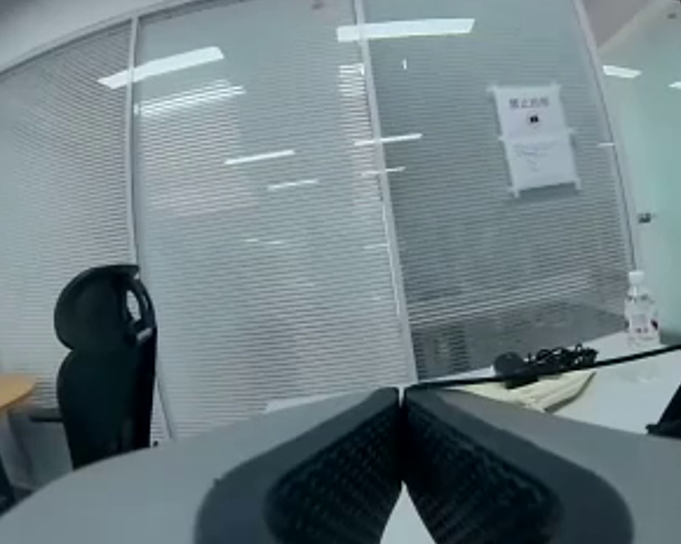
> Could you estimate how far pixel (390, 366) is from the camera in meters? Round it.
approximately 1.4 m
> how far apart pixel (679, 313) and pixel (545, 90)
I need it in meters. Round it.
approximately 1.6 m
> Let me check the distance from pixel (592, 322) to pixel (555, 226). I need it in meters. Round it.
approximately 0.5 m
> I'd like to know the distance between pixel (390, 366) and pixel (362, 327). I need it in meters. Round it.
approximately 0.2 m
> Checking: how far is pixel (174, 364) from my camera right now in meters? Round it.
approximately 1.5 m
